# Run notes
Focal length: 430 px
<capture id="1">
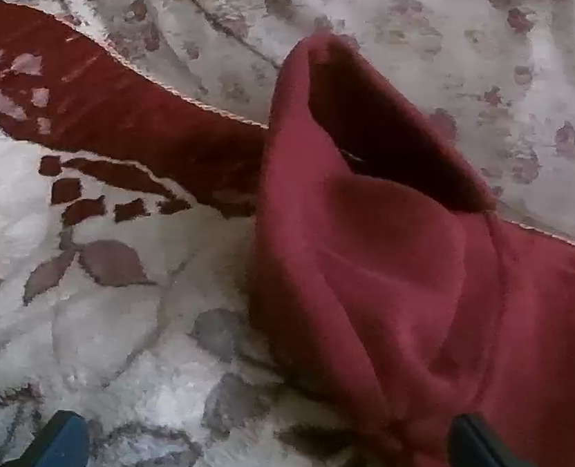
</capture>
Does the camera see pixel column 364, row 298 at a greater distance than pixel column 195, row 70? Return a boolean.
False
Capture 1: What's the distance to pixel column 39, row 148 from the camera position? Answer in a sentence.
From where the picture was taken, pixel column 39, row 148 is about 266 millimeters away.
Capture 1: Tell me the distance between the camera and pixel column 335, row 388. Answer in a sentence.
Pixel column 335, row 388 lies at roughly 134 millimeters from the camera.
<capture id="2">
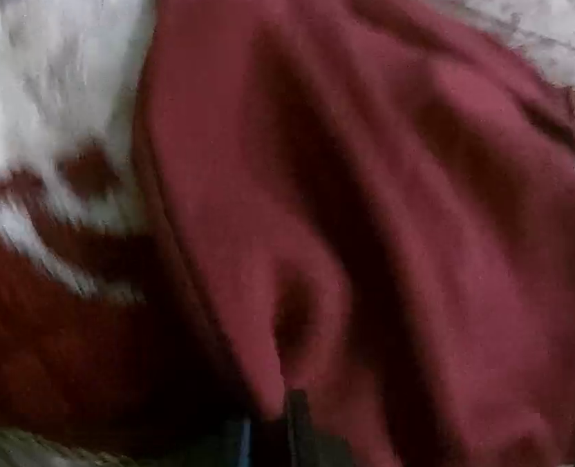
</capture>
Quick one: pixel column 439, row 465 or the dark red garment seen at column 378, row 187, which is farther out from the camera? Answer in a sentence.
Of the dark red garment seen at column 378, row 187 and pixel column 439, row 465, the one farther from the camera is the dark red garment seen at column 378, row 187.
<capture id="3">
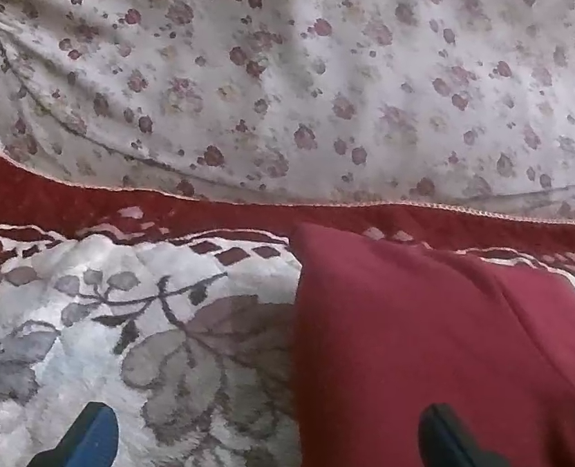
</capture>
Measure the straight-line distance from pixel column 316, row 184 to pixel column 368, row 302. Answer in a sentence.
Measured in 3D, the distance from pixel column 316, row 184 to pixel column 368, row 302 is 307 millimeters.
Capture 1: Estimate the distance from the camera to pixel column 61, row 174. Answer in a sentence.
By my estimate, pixel column 61, row 174 is 270 millimeters from the camera.
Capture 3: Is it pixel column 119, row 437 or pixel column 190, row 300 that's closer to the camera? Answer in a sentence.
For pixel column 119, row 437 versus pixel column 190, row 300, closer to the camera is pixel column 119, row 437.
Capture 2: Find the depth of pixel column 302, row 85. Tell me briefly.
The camera depth at pixel column 302, row 85 is 177 millimeters.
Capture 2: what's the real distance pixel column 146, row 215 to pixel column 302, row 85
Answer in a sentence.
Pixel column 146, row 215 and pixel column 302, row 85 are 86 millimeters apart.
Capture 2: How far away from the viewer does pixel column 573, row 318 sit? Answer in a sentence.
The range from the camera to pixel column 573, row 318 is 194 millimeters.
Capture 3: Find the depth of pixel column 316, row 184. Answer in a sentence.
Looking through the camera, pixel column 316, row 184 is about 515 millimeters away.
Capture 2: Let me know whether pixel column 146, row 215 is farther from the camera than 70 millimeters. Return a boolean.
True
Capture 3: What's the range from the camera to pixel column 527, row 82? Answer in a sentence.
The z-distance from the camera to pixel column 527, row 82 is 513 millimeters.
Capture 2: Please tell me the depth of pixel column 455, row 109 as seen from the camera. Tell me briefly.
The depth of pixel column 455, row 109 is 209 millimeters.
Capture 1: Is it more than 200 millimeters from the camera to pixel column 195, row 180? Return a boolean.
True
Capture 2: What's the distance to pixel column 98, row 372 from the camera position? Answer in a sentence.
The camera sees pixel column 98, row 372 at a depth of 122 millimeters.
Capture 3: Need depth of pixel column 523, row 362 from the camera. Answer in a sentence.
Pixel column 523, row 362 has a depth from the camera of 195 millimeters.
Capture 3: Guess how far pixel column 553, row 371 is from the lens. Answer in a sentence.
Pixel column 553, row 371 appears at a camera distance of 190 millimeters.
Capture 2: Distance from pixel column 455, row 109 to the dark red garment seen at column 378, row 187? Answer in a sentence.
A straight line from the dark red garment seen at column 378, row 187 to pixel column 455, row 109 would be 89 millimeters long.
